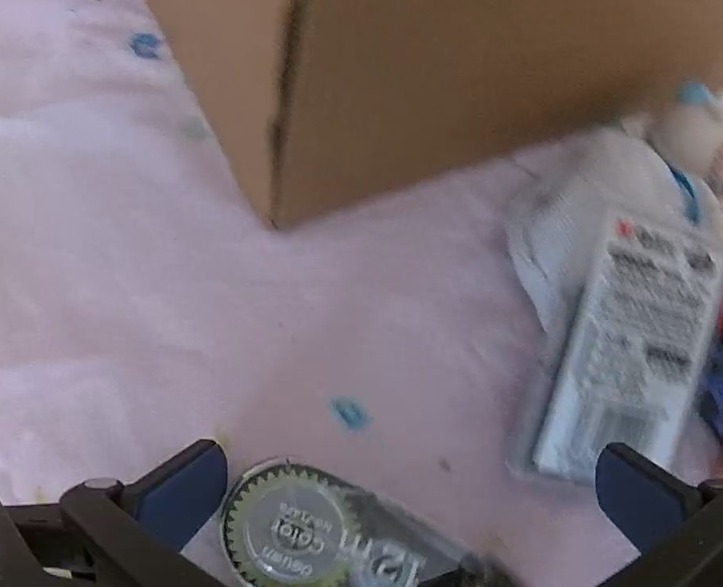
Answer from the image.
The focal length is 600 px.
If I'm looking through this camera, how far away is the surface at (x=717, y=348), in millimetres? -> 170 millimetres
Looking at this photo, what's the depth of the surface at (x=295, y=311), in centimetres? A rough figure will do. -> 18 centimetres
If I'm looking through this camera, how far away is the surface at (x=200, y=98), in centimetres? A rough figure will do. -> 21 centimetres
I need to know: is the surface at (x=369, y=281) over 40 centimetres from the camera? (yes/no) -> no
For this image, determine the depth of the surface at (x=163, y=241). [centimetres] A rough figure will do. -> 18 centimetres
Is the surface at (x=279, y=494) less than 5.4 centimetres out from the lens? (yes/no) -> no
